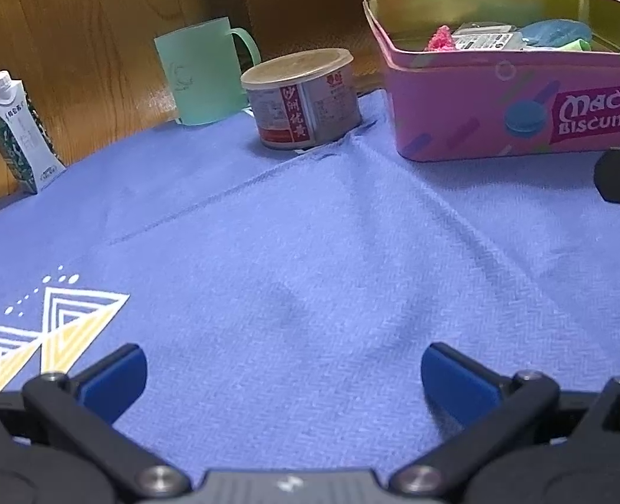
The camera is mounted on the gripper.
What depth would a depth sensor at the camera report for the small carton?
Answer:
Roughly 36.1 cm.
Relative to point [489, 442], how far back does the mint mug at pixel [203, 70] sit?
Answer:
Roughly 33.4 cm.
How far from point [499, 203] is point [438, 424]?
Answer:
Roughly 13.7 cm.
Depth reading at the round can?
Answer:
Roughly 29.8 cm.
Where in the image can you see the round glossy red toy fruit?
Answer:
I can't answer that: there isn't a round glossy red toy fruit in the photo.
